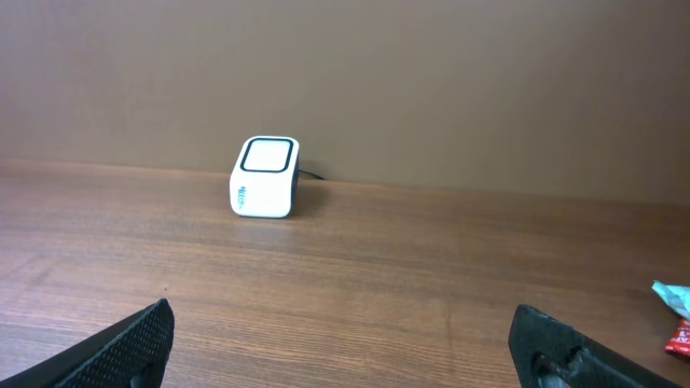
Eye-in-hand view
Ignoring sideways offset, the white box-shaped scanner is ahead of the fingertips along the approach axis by 41.2 centimeters.
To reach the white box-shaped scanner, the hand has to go left.
